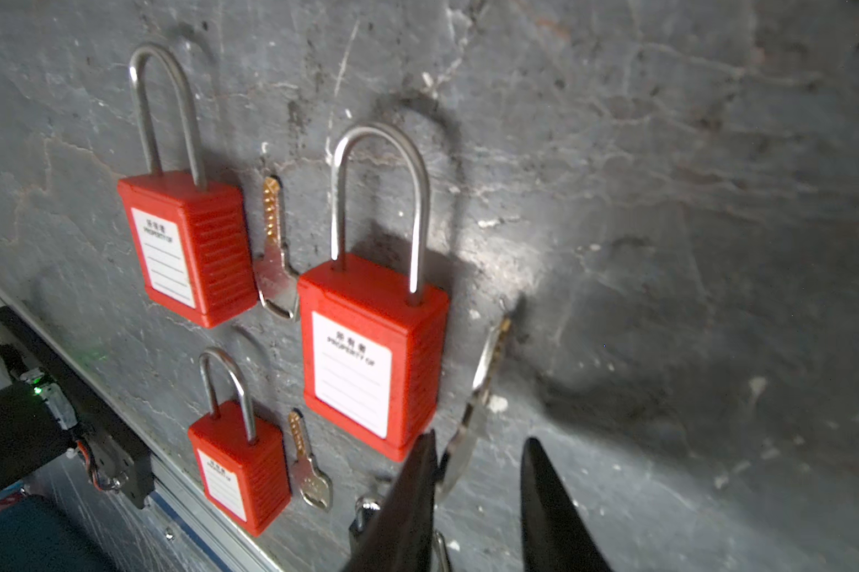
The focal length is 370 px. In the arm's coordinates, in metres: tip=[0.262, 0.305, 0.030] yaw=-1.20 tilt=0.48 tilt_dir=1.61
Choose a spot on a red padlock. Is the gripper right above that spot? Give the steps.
Red padlock: pixel (372, 352)
Where the gripper would land: (501, 403)
Error right in the picture ≈ -0.029 m
Error up in the picture ≈ 0.020 m
Picture right, in the arm's axes = (cos(yaw), sin(yaw)) = (cos(-1.20), sin(-1.20)) = (0.362, -0.932)
Picture up, in the arm's axes = (-sin(yaw), cos(yaw)) = (0.932, 0.362)
Move = error right * picture right + error up * picture up = -0.029 * (0.362, -0.932) + 0.020 * (0.932, 0.362) = (0.008, 0.034) m
Target = tip + move = (0.262, 0.305) + (0.008, 0.034) = (0.270, 0.339) m
Distance to move = sqrt(0.008^2 + 0.034^2) = 0.035 m
Lined up (within 0.02 m)? 0.035 >= 0.02, so no
